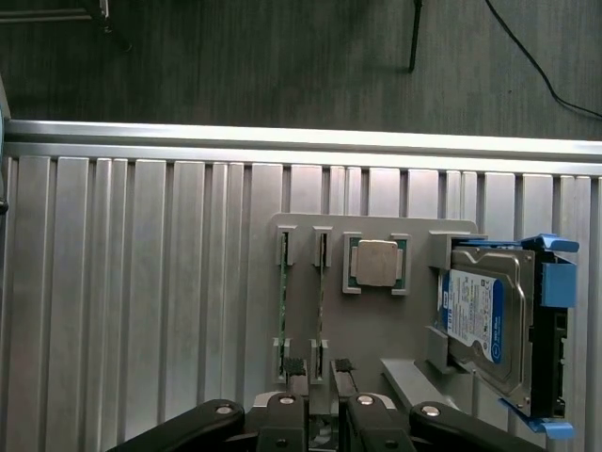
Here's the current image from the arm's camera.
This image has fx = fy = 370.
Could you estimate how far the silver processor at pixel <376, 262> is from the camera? 35.5 cm
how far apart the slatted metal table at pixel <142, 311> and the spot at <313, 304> 17.3 cm
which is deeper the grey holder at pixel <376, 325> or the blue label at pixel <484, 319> the grey holder
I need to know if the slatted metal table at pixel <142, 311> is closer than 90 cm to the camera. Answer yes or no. yes
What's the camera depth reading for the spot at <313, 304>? 36.8 cm
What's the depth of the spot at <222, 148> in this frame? 38.1 cm
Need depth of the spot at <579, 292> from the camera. 38.0 cm
